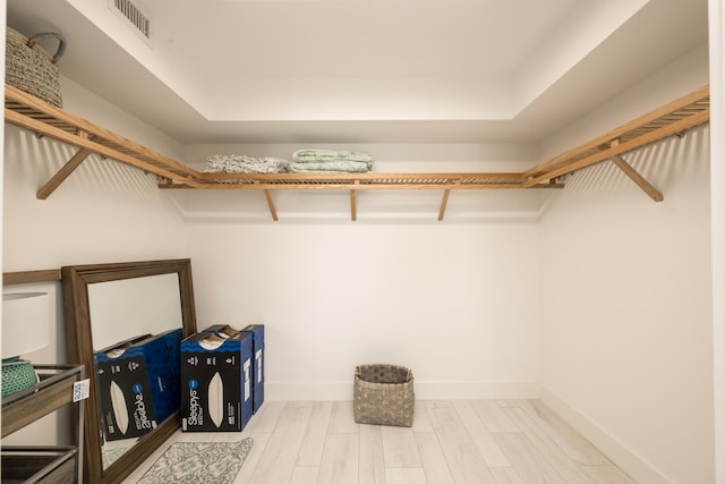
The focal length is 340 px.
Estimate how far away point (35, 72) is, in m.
1.192
